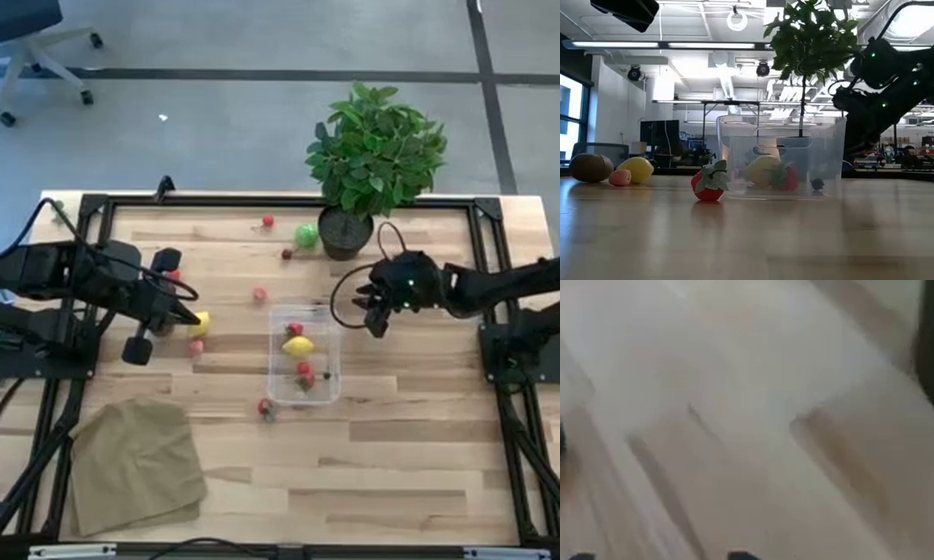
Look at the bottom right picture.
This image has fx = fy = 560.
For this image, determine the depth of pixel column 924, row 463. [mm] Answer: 186 mm
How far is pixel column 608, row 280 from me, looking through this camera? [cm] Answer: 23.0 cm
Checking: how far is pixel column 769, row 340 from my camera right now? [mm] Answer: 213 mm
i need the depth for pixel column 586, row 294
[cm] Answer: 22.5 cm
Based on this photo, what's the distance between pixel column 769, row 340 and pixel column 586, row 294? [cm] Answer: 7.6 cm
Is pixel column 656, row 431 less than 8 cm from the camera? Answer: Nope
